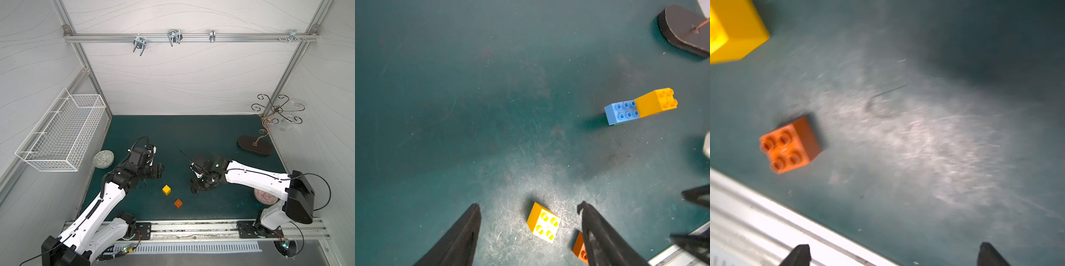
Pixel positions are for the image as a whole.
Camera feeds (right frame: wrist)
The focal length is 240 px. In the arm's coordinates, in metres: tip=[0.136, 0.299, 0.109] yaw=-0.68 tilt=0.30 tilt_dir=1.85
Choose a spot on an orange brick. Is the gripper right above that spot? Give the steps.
Orange brick: at (791, 144)
Spot straight below the gripper: (919, 152)
Offset right in the picture ≈ -0.098 m
Offset up in the picture ≈ 0.005 m
Picture right, in the arm's axes = (cos(yaw), sin(yaw)) = (cos(-0.68), sin(-0.68)) = (0.778, -0.629)
Picture up, in the arm's axes = (-sin(yaw), cos(yaw)) = (0.629, 0.778)
Move = offset right · picture right + offset up · picture up = -0.098 · (0.778, -0.629) + 0.005 · (0.629, 0.778) = (-0.073, 0.066) m
Target = tip + move = (0.136, 0.299) + (-0.073, 0.066) = (0.063, 0.365) m
Length of the move = √((-0.073)² + 0.066²) = 0.098 m
Lined up (within 0.02 m)? 0.098 ≥ 0.02, so no
